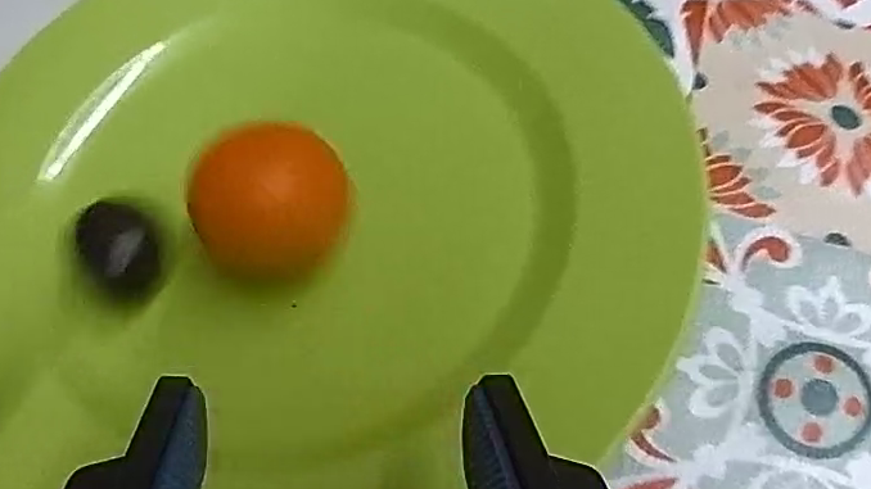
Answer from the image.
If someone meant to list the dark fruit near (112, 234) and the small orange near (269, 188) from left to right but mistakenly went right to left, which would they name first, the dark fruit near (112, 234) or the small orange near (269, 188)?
the small orange

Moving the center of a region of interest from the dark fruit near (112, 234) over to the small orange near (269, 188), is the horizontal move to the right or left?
right

